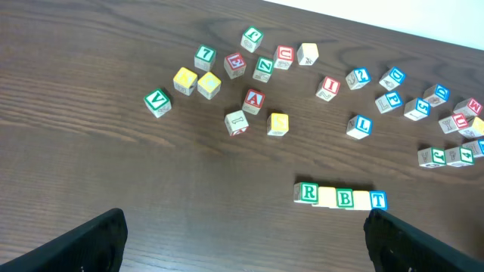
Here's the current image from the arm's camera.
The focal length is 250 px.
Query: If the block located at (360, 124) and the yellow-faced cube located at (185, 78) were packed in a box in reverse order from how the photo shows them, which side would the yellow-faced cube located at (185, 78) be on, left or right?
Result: right
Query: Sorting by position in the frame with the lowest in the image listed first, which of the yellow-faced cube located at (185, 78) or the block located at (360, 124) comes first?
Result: the block
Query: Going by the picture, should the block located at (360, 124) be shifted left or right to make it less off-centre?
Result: left
